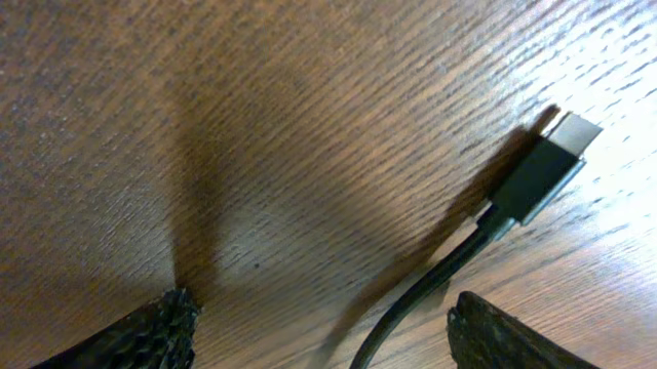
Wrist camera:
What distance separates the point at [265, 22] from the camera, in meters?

Roughly 0.064 m.

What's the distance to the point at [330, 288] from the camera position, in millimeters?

Estimated at 99 mm.

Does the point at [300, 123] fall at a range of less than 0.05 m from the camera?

No

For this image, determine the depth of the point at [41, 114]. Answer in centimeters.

Around 7.0 cm.

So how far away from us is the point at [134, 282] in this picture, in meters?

It's 0.095 m away.

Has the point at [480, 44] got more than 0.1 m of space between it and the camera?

No

